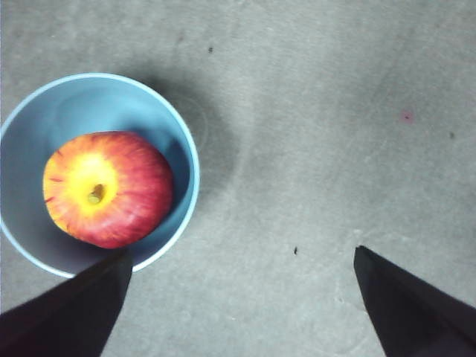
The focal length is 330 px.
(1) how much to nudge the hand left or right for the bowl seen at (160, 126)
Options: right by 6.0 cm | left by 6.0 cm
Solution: left by 6.0 cm
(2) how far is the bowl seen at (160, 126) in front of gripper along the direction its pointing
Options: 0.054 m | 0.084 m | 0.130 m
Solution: 0.130 m
